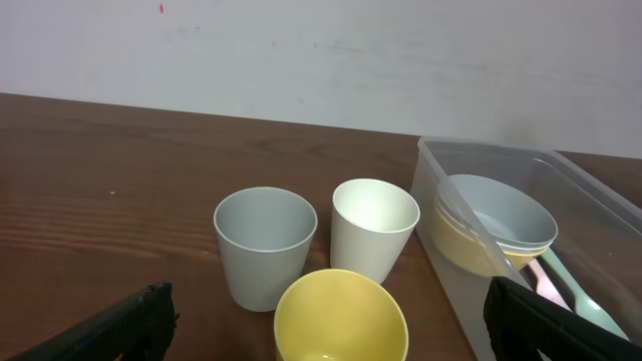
<question>Looking down the gripper's axis, how far ahead of the tips is the yellow cup at column 339, row 321?
[A] 8.9 centimeters
[B] 14.6 centimeters
[C] 23.9 centimeters</question>
<answer>A</answer>
<question>need to line up on the yellow cup at column 339, row 321, how much each way
[A] 1.1 centimeters right and 11.5 centimeters down
[B] 1.1 centimeters right and 11.5 centimeters up</question>
<answer>A</answer>
<question>Would you say the container at column 596, row 246 is less than 30 centimeters from the gripper's fingertips?
[A] Yes
[B] No</question>
<answer>B</answer>
<question>Must the jaws be moved left so they line up with the white cup at column 375, row 212?
[A] Yes
[B] No</question>
<answer>B</answer>
<question>How far must the end effector move forward until its tips are level with the white cup at column 375, row 212?
[A] 20.5 centimeters
[B] 12.9 centimeters</question>
<answer>A</answer>
